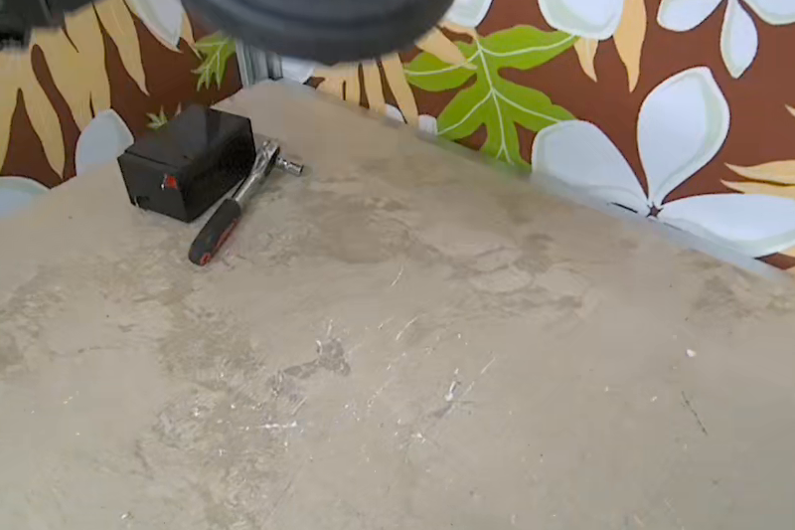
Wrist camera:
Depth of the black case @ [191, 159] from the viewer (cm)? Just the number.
55.9
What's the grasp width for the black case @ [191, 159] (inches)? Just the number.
3.0
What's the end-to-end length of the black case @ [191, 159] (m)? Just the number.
0.117
